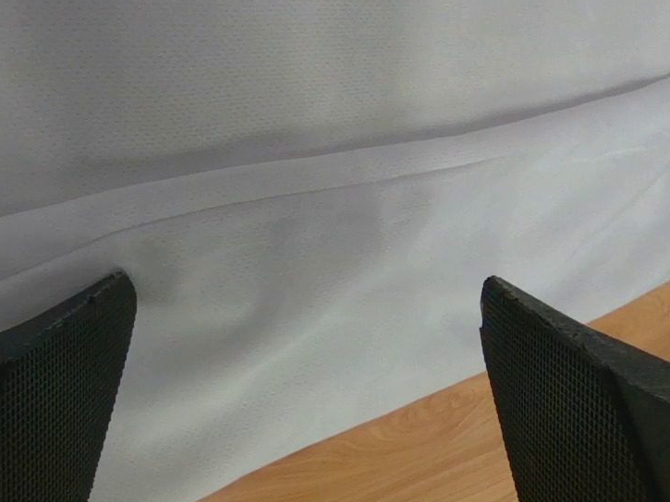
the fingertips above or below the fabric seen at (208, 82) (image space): Below
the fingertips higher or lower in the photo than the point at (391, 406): Higher
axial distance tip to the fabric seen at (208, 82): 3.7 centimeters
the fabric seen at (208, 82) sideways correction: Left: 2.4 centimeters
